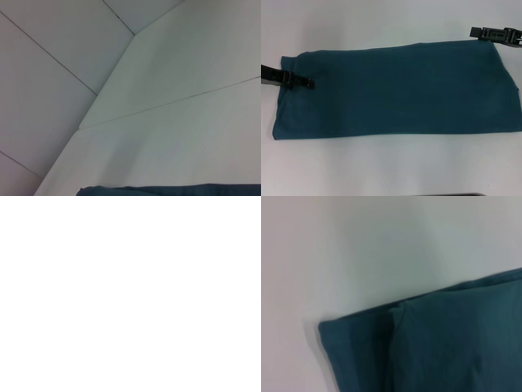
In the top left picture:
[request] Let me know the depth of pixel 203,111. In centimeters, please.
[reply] 44.7 centimeters
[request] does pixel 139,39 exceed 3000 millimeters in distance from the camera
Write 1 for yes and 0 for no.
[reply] 0
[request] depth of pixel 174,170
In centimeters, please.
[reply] 40.4 centimeters
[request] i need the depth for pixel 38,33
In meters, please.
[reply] 0.962 meters
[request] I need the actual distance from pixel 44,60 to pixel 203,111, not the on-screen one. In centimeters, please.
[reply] 71.9 centimeters
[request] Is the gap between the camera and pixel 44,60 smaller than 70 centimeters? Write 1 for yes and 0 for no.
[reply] 0
